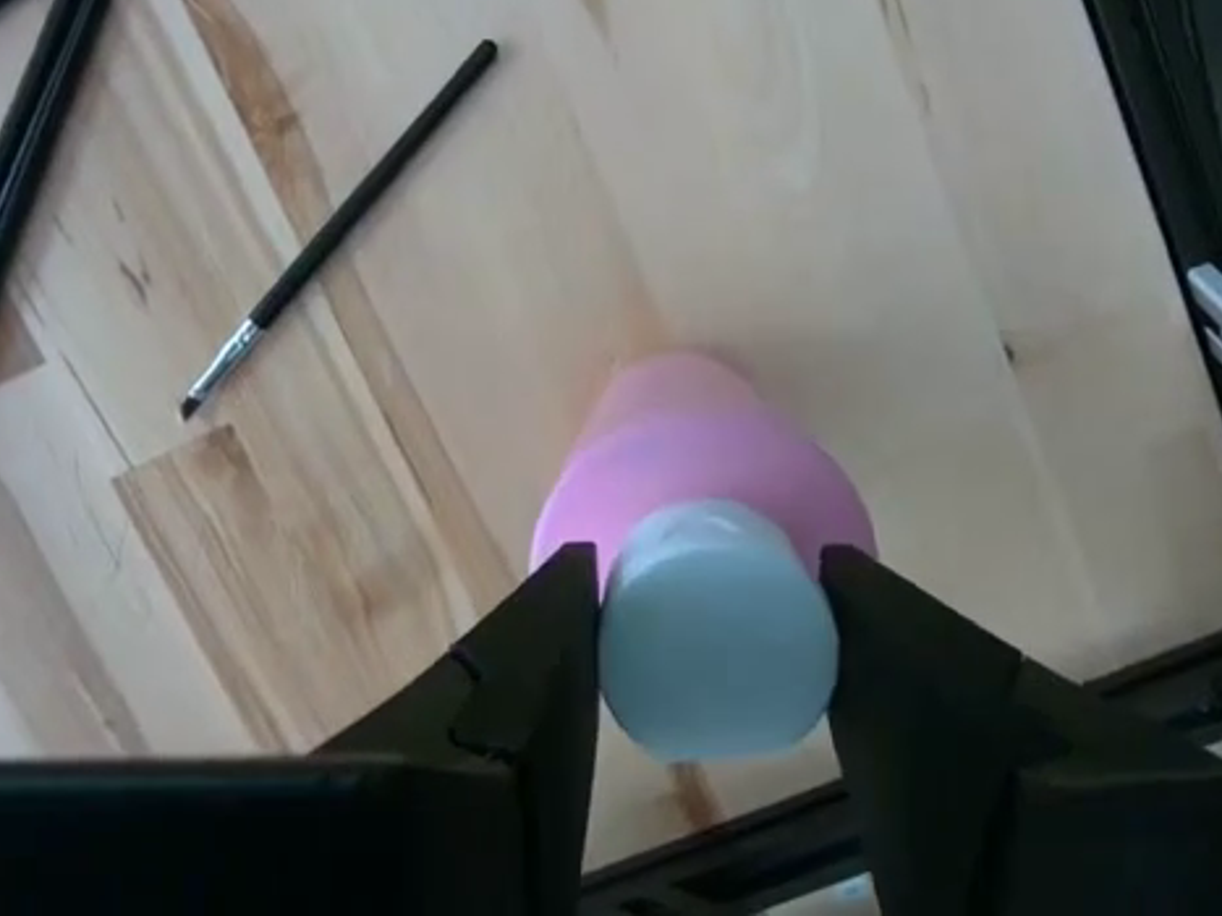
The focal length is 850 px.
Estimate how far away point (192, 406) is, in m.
0.256
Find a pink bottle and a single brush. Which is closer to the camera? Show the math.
Pink bottle: at (699, 511), depth ≈ 10.3 cm
Single brush: at (336, 229), depth ≈ 24.5 cm
Compare the depths: 10.3 < 24.5
Closer to the camera: pink bottle
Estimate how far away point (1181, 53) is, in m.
0.235
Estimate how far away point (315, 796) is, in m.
0.034
